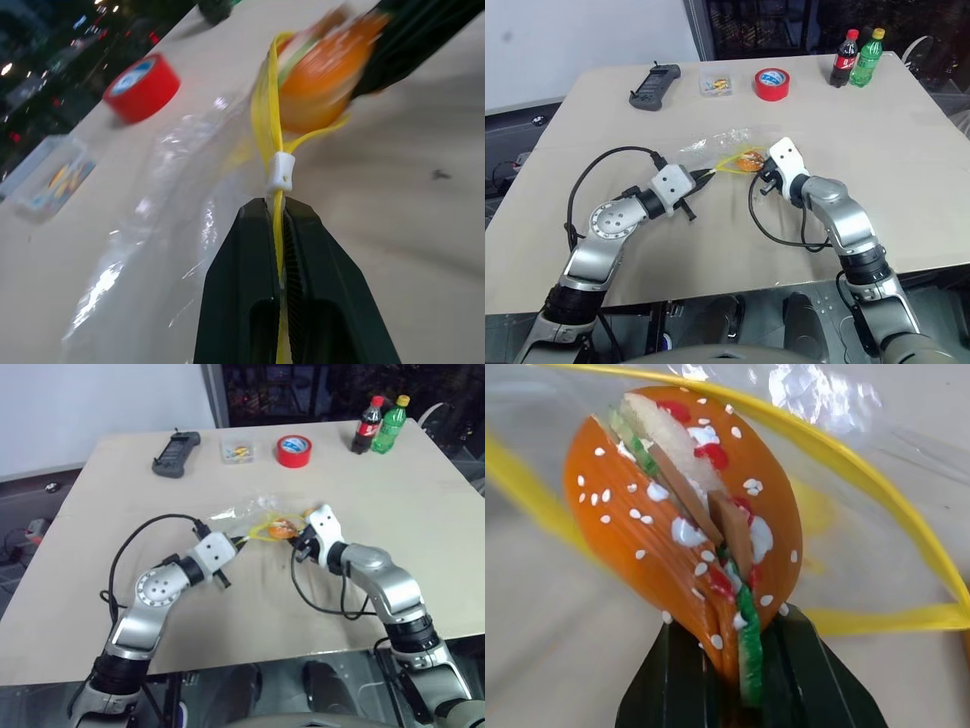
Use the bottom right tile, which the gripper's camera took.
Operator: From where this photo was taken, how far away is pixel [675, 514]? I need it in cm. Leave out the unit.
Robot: 6.9
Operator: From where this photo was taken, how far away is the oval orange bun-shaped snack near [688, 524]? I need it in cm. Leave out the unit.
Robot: 6.8
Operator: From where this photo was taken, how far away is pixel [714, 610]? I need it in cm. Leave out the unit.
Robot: 6.6
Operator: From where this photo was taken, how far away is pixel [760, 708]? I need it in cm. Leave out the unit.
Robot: 6.4
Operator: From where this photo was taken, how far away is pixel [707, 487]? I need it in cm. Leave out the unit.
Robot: 7.4
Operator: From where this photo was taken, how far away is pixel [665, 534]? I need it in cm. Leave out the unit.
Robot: 6.9
